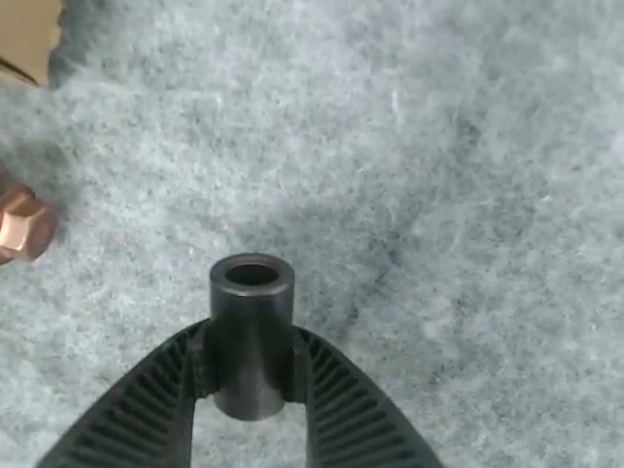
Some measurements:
how far away is the black sleeve seen at (x=252, y=374) from the camera in this shot
Give it in centimetres. Leave out the unit.
11.5
Tell me the width of the black sleeve seen at (x=252, y=374) in the real world. Give it in centimetres. Leave out the unit.
2.0
How long is the black sleeve seen at (x=252, y=374), measured along its longest visible side, in centimetres? Leave out the unit.
4.1
